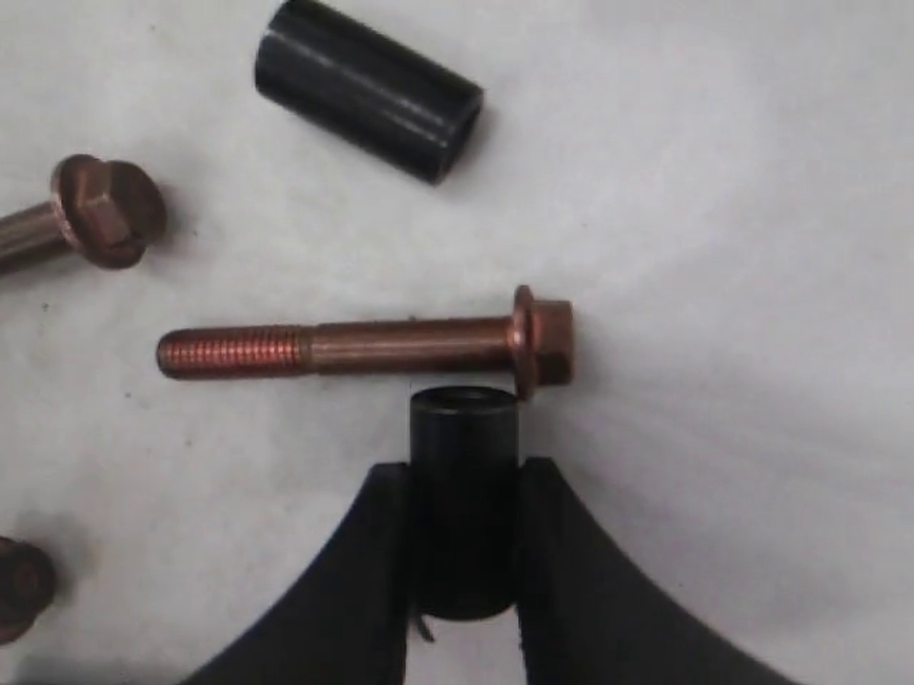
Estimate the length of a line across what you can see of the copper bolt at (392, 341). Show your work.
True span: about 8.2 cm
Endpoints: (160, 341), (573, 341)
Span in pixels = 573 - 160 = 413 px
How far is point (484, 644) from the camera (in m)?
0.155
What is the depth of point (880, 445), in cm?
14.5
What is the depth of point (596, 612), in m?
0.074
